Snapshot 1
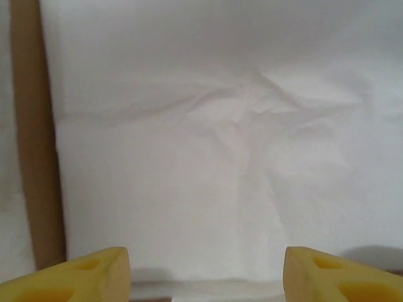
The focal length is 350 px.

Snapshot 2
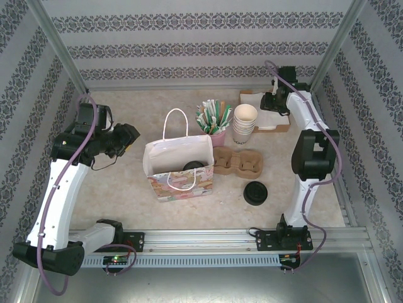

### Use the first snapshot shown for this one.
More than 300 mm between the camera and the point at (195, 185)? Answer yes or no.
No.

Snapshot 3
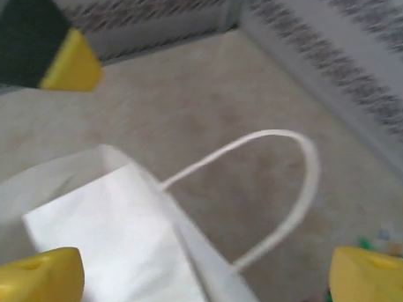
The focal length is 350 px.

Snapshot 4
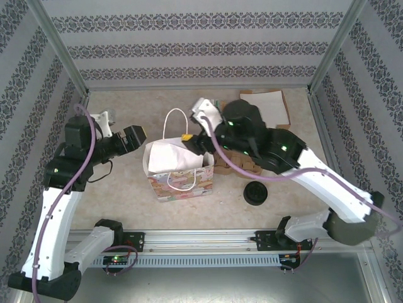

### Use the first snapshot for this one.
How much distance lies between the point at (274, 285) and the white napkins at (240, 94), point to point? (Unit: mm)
They're about 99 mm apart.

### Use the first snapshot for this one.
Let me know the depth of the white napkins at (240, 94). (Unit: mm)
180 mm, roughly.

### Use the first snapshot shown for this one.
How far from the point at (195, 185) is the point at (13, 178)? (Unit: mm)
The distance is about 142 mm.

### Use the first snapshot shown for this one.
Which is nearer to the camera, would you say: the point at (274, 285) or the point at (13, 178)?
Closer: the point at (274, 285)

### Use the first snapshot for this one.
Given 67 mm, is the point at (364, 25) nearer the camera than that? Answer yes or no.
No.

